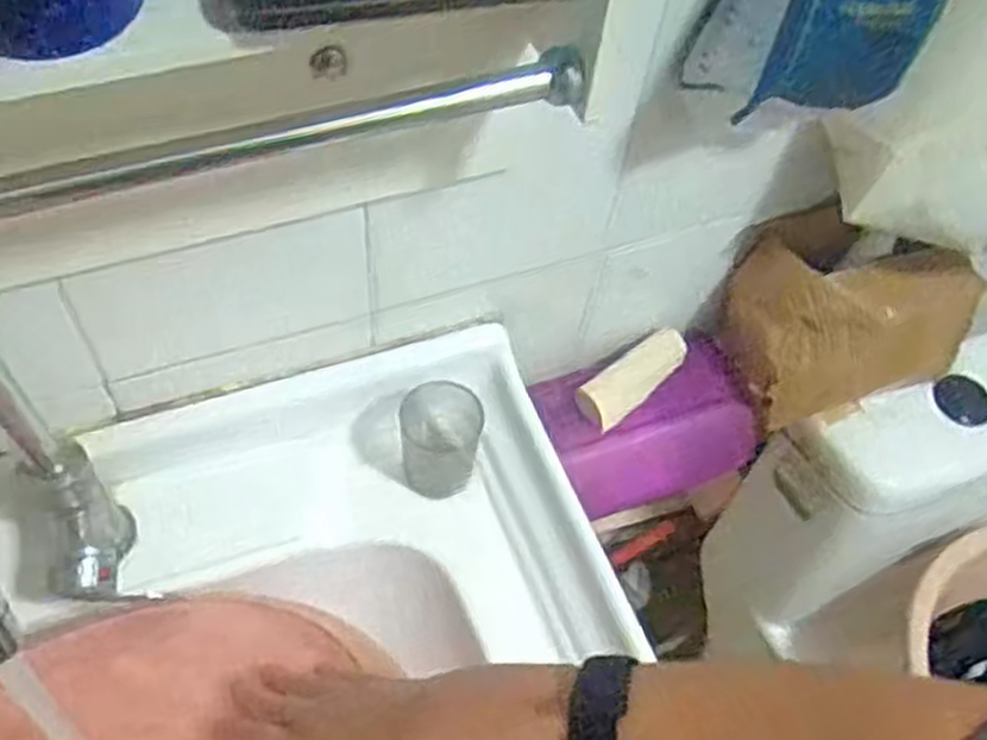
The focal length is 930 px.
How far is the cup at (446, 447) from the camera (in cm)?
76.4
